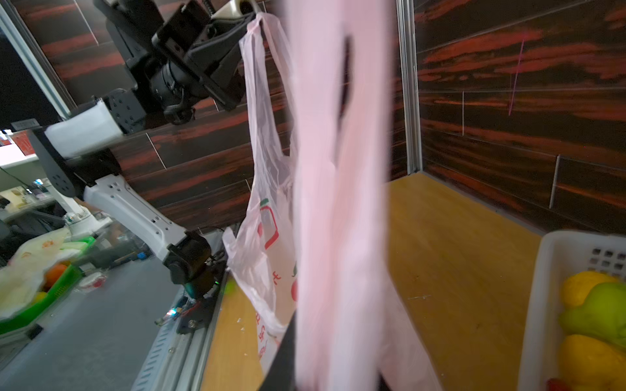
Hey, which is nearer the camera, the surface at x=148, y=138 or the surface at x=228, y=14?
The surface at x=228, y=14
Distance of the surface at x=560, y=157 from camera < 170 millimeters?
No
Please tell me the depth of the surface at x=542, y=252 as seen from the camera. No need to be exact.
Roughly 301 millimeters
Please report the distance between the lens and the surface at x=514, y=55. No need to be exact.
Roughly 427 millimeters
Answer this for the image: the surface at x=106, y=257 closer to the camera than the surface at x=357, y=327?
No
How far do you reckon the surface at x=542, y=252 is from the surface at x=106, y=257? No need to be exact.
Roughly 1200 millimeters
